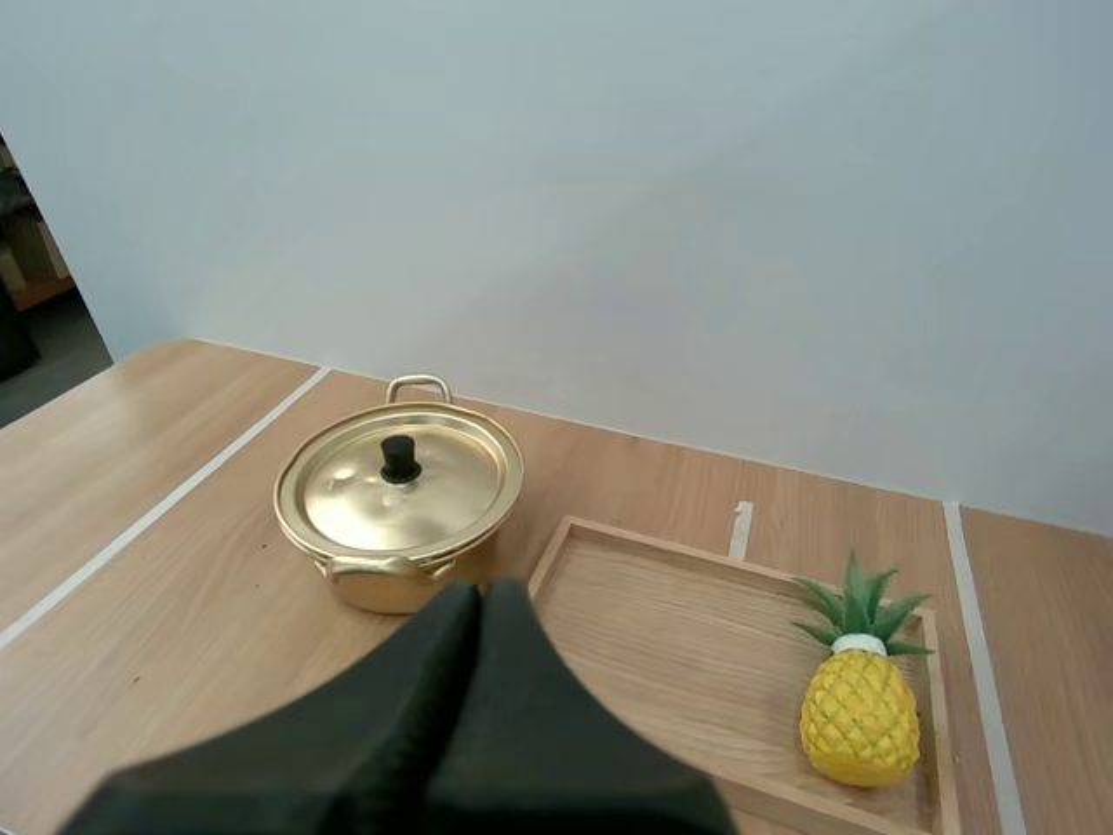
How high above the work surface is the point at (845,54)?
32.8cm.
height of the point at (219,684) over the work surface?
0.0cm.
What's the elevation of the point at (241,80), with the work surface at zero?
28.3cm.
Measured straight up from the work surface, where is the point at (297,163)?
21.9cm.
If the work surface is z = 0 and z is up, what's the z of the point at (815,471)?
0.0cm.
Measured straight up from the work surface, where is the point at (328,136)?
24.4cm.
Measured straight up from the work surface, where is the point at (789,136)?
27.7cm.
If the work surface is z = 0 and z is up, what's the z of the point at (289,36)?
31.8cm.
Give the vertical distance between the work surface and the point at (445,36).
32.4cm.
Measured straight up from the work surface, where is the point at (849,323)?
14.7cm.
